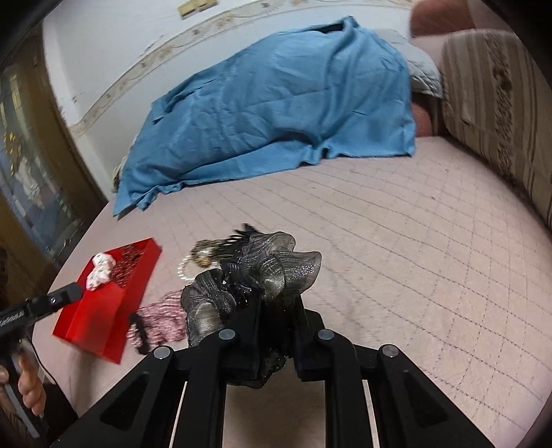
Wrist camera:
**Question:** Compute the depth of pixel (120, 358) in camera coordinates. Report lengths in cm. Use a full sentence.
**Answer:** The camera is separated from pixel (120, 358) by 20 cm.

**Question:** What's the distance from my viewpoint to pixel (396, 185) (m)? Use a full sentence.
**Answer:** Looking through the camera, pixel (396, 185) is about 0.31 m away.

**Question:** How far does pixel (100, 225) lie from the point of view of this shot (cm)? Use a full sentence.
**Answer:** The range from the camera to pixel (100, 225) is 64 cm.

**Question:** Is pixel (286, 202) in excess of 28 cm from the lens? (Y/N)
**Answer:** Y

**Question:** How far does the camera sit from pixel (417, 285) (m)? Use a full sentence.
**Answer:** Along the camera's viewing axis, pixel (417, 285) is 0.18 m out.

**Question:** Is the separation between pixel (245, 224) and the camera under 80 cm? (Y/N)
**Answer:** Y

